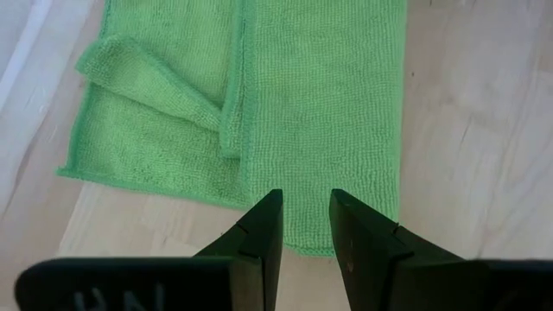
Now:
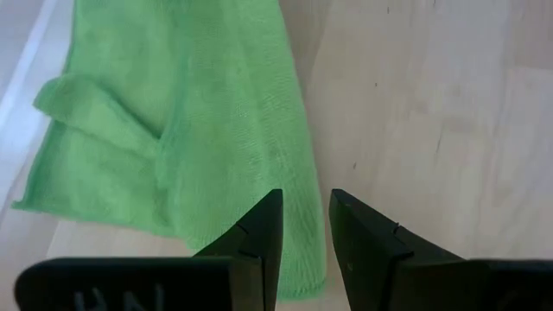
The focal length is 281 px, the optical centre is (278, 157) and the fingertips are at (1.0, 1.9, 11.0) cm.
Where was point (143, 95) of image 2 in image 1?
[193, 64]
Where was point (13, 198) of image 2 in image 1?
[53, 163]
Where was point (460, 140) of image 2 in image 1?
[484, 134]
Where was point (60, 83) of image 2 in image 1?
[106, 44]
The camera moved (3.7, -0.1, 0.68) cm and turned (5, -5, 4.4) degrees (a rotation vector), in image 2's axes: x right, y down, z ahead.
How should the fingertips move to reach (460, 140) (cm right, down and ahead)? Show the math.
Same point in image 1: (484, 134)
Lens distortion: small
Without the rotation = (484, 134) rotated by (-5, 5, -4.4) degrees = (521, 140)
Shift in x = 521 - 460 = 61 px
Pixels from centre = 521 - 278 = 243 px
Depth = (focal length * move right - pixels from centre * move ahead) / shift = (281 * 3.7 - 243 * 0.68) / 61 = (1039.7 - 165.24) / 61 = 874.46 / 61 = 14.3 cm
Right of the camera = (x - centre x) * depth / focal length = (460 - 278) * 14.3 / 281 = 9.3 cm
Down from the camera = (y - centre y) * depth / focal length = (140 - 157) * 14.3 / 281 = -0.9 cm
From the fingertips = (right, down, depth) - fingertips = (9.3, -0.9, 14.3) - (1.0, 1.9, 11.0) = (8.3, -2.8, 3.3) cm
Is that point where the fingertips would close? no
